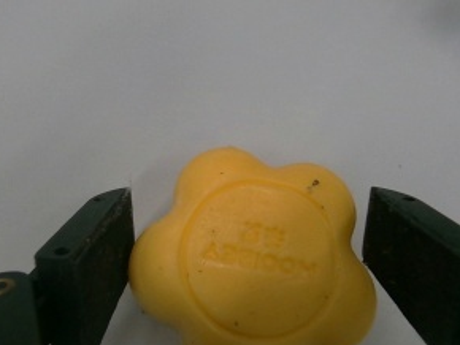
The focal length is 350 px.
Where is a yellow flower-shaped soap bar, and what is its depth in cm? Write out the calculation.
Pixel: (249, 276)
Opposite edges: (134, 291), (350, 240)
Span in the image = sqrt((350 - 134)^2 + (291 - 240)^2) = 222 px
True span ≈ 4.9 cm
Depth = focal length * true span / span in the image = 350 * 4.9 / 222 = 7.7 cm
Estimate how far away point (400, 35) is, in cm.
15.0
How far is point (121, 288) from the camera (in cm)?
8.4
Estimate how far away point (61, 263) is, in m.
0.063
